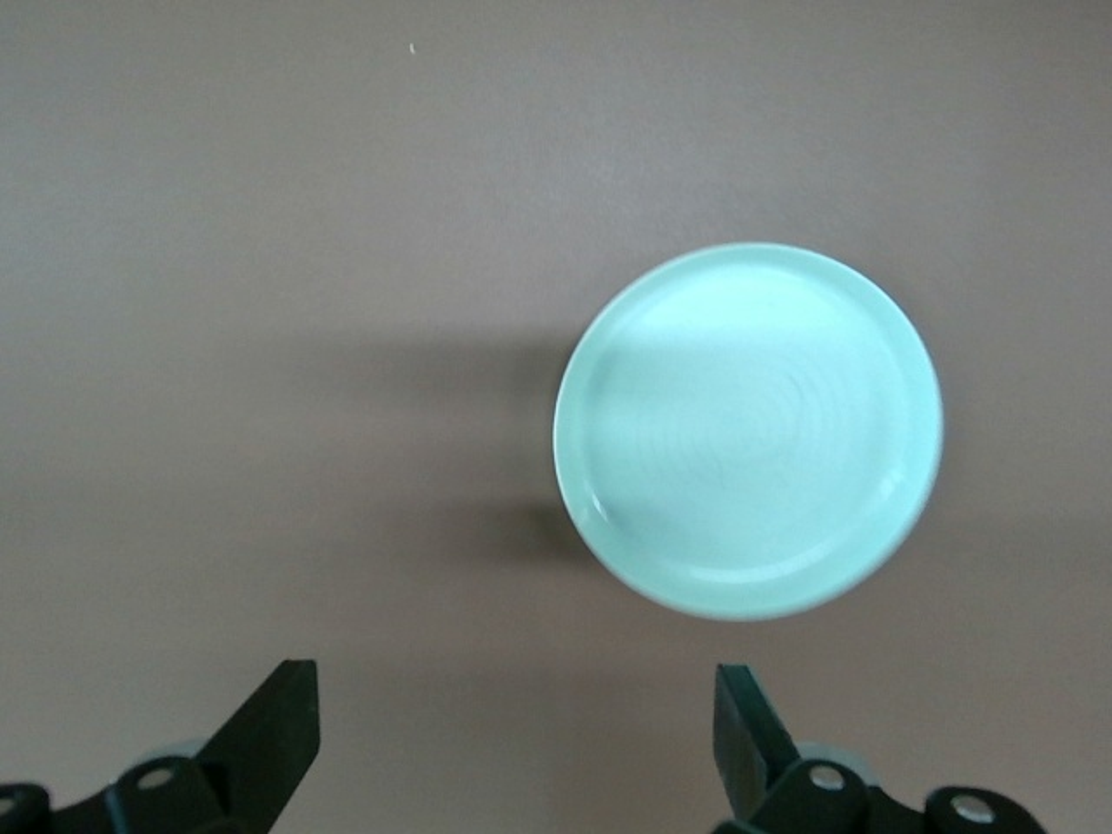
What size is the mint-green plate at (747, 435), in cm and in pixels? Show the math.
Actual size ~ 18.7 cm
Edges: (555, 430), (940, 430)
Size in the image = 940 - 555 = 385 px
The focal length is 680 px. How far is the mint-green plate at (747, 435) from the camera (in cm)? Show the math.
Distance = focal length * actual size / size in the image = 680 * 18.7 / 385 = 33.0 cm
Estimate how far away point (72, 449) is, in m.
0.36
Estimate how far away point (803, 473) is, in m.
0.34
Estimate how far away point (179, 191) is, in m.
0.33
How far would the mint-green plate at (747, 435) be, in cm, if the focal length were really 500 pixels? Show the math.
Distance = focal length * actual size / size in the image = 500 * 18.7 / 385 = 24.3 cm
